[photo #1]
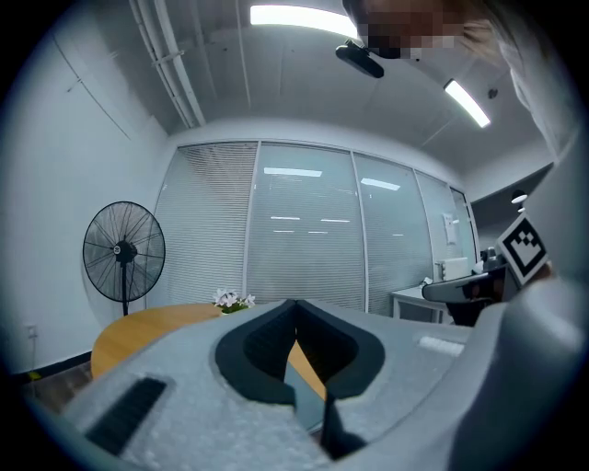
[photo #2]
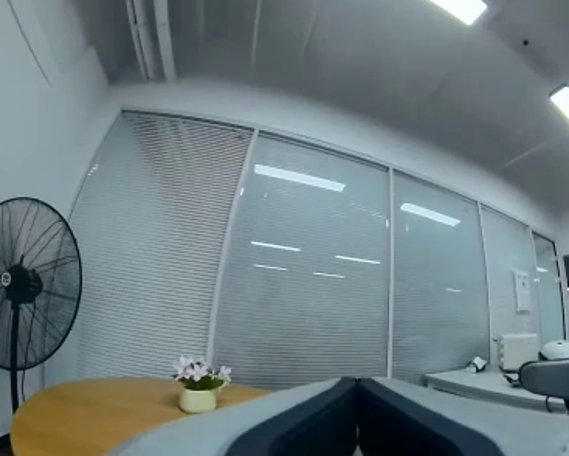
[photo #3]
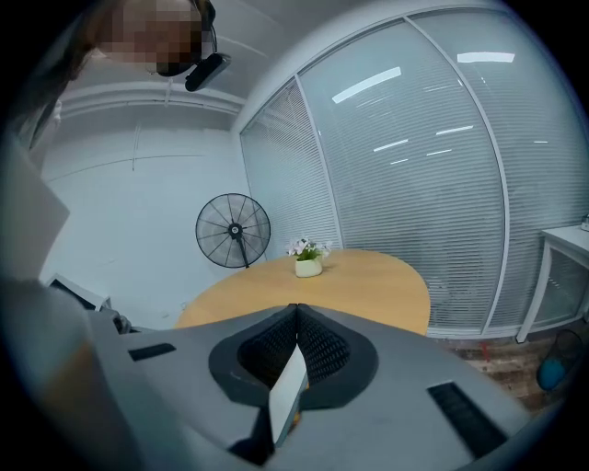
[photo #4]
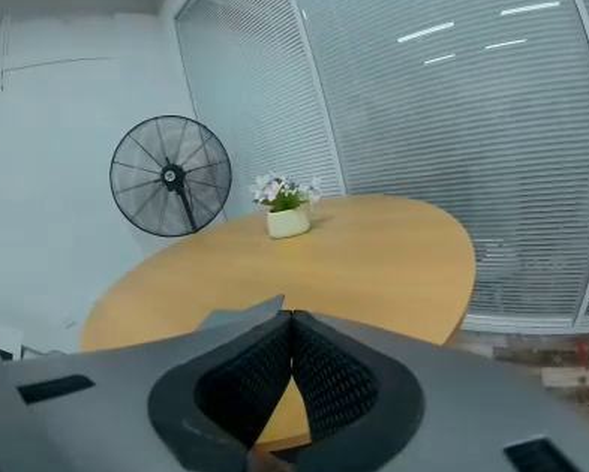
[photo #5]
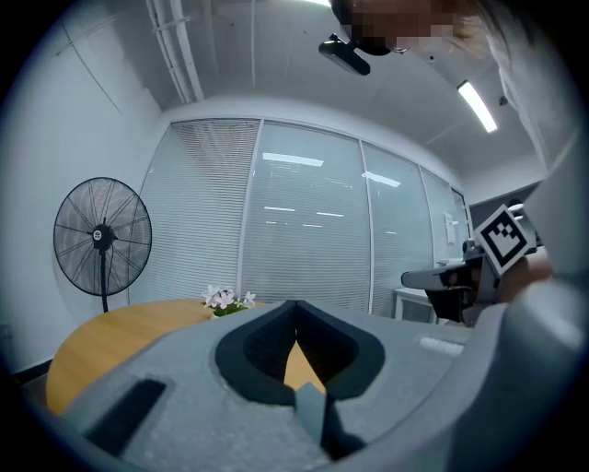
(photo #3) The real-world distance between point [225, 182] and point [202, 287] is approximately 4.3 ft.
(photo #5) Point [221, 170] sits 3.3 ft from the camera.
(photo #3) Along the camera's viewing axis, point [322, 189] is 3.3 ft out.
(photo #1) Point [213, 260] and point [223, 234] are 0.8 ft apart.
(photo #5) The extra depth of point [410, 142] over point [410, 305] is 1.8 ft.
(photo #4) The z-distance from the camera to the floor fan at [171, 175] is 4.2 ft.
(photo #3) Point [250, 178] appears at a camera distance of 5.3 ft.
